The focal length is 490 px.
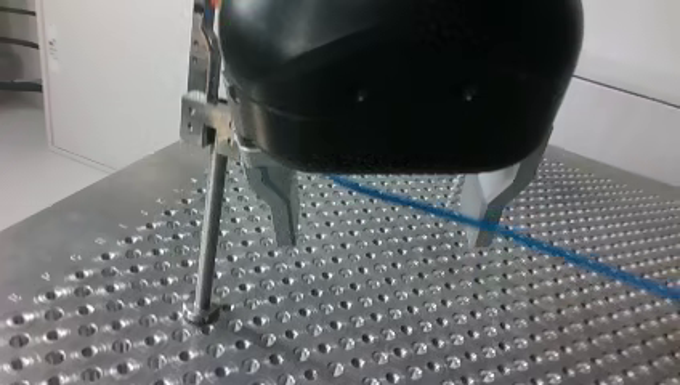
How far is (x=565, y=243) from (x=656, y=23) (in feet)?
2.430

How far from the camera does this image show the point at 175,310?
0.270 metres

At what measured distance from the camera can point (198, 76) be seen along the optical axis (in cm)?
20.7

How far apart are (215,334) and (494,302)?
7.62 inches

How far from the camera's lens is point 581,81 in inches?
39.57

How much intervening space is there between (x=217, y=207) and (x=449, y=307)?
176mm

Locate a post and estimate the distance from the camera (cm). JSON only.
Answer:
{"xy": [209, 233], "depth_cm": 24.3}

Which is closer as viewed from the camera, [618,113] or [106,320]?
[106,320]

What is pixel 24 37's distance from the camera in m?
1.706

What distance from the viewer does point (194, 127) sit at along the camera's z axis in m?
0.212

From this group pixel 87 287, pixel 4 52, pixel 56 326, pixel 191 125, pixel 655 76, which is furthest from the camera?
pixel 4 52

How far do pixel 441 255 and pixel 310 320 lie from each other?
135 mm

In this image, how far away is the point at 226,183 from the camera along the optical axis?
1.304 ft

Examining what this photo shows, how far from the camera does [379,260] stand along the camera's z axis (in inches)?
13.94

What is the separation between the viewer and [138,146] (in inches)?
59.18

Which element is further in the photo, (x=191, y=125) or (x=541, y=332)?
(x=541, y=332)

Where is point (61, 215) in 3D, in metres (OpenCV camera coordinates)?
(-0.183, 0.005, 0.316)

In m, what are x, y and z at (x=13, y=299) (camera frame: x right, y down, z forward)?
(-0.171, 0.047, 0.251)
